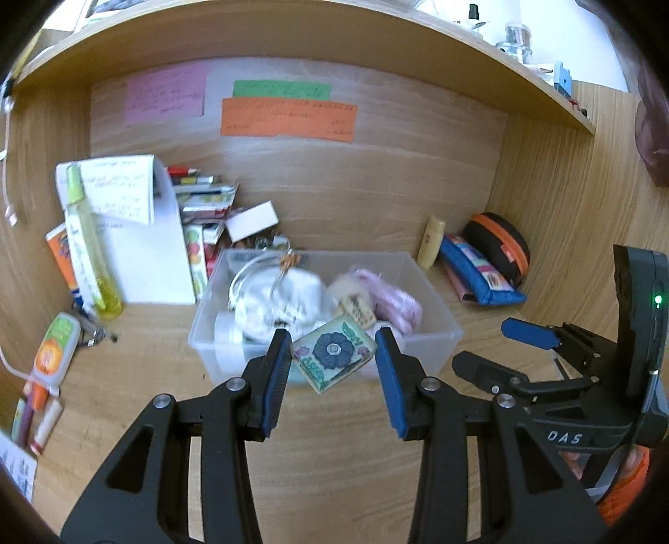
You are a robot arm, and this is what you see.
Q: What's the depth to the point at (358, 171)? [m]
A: 0.403 m
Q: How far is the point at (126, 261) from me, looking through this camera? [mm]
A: 268 mm
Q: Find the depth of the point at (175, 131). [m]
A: 0.298 m
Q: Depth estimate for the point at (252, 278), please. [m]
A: 0.212 m
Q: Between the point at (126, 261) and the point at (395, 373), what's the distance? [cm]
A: 36.2 cm
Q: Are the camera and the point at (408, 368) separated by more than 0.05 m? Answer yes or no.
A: Yes
